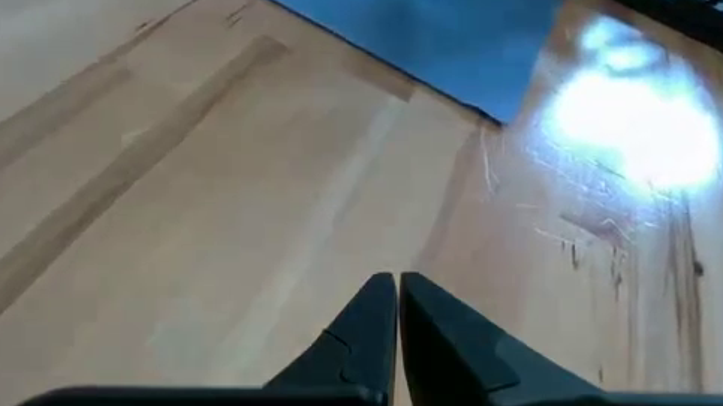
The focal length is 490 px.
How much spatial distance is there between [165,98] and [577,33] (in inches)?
12.23

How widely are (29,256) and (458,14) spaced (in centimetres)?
29.6

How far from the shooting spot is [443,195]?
8.93 inches

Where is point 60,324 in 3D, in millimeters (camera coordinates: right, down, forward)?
(-92, 37, 143)

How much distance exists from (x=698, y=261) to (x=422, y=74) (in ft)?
0.57

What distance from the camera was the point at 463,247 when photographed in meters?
0.21

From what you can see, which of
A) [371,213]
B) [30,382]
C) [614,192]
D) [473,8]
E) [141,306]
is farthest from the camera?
[473,8]

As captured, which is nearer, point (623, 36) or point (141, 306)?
point (141, 306)

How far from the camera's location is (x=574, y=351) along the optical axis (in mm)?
195

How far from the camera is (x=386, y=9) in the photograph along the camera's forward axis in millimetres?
315

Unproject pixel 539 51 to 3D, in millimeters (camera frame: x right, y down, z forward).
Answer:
(123, -104, 342)

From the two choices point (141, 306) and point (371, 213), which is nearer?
point (141, 306)

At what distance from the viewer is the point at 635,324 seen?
0.21m

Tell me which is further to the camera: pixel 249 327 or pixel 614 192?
pixel 614 192

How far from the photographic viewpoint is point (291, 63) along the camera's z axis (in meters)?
0.25

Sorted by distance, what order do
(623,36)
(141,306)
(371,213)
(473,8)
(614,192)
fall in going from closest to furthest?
(141,306) → (371,213) → (614,192) → (473,8) → (623,36)

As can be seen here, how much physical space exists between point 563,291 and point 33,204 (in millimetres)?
211

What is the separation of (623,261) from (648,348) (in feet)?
0.14

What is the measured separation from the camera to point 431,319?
80 mm

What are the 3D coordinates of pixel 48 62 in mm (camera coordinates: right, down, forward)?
(-136, -61, 204)

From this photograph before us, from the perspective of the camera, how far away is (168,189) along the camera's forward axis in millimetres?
184

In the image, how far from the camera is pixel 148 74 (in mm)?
218

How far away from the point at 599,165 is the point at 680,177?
0.194 ft
